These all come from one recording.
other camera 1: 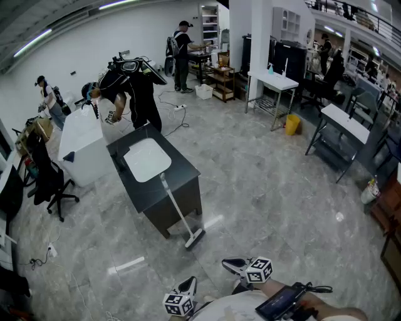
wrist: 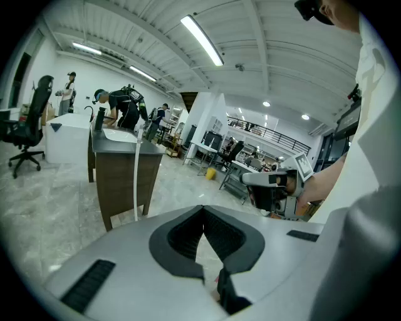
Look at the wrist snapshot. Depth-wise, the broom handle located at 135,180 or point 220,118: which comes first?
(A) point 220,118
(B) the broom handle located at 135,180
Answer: (B)
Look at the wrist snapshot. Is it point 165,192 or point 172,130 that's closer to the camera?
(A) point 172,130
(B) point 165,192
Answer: (B)
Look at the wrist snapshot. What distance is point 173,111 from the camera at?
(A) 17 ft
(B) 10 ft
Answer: (A)
